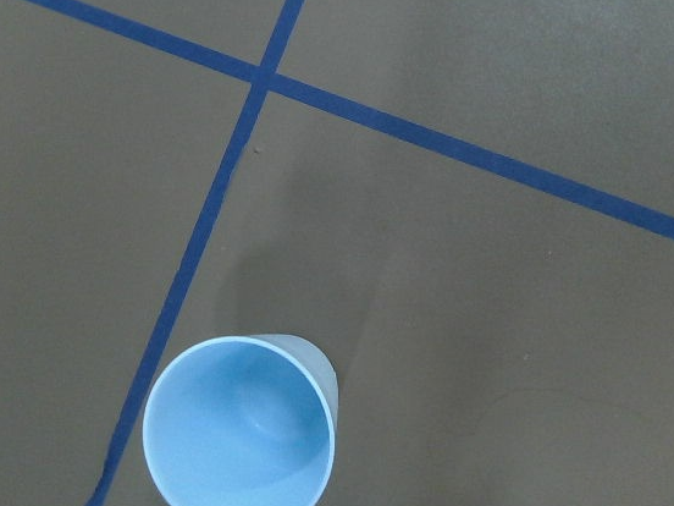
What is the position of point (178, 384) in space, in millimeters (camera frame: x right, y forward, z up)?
(-67, 240, -56)

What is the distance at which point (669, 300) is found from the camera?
0.276m

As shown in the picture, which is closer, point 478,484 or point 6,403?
point 478,484

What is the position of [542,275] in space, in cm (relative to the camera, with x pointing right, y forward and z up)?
(10.3, 28.4, -1.1)

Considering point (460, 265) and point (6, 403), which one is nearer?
point (460, 265)

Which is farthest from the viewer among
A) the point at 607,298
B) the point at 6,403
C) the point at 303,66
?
the point at 6,403

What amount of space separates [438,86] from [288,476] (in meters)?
0.206

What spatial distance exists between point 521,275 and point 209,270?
16.5cm

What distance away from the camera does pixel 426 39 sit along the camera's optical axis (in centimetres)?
29.2

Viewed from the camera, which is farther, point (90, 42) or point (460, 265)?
point (90, 42)

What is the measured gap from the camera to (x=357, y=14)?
0.974 feet

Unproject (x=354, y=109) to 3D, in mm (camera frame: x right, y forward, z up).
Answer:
(9, 297, 76)

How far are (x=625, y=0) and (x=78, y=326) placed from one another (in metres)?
0.338

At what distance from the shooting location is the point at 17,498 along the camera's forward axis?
1.067 ft

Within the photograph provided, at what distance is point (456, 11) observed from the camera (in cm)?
29.0

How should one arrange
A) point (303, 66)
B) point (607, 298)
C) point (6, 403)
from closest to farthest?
point (607, 298) → point (303, 66) → point (6, 403)

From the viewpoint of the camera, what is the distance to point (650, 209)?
0.277 meters

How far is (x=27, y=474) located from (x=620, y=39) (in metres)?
0.398

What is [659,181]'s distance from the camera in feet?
0.907

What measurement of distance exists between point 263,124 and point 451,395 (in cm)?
17.4

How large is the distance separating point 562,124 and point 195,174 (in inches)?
7.64

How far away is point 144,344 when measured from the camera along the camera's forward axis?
314 millimetres

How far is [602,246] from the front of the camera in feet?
0.920
